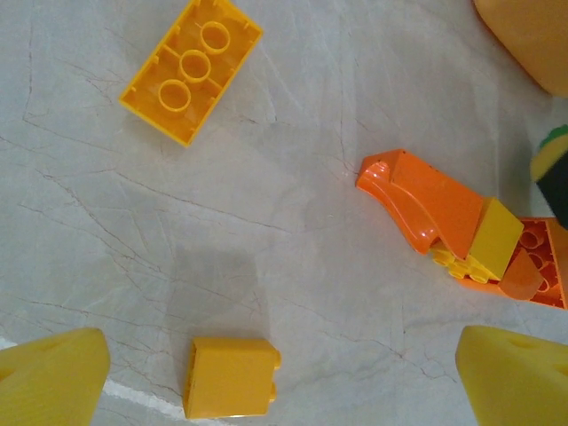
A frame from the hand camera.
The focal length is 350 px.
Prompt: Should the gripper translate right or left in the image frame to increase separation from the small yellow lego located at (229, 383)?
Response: right

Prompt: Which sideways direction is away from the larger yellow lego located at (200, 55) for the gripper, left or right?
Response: right

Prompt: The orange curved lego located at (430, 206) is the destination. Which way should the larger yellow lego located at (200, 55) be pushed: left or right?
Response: right

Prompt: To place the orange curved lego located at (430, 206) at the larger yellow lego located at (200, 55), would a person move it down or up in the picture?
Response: up

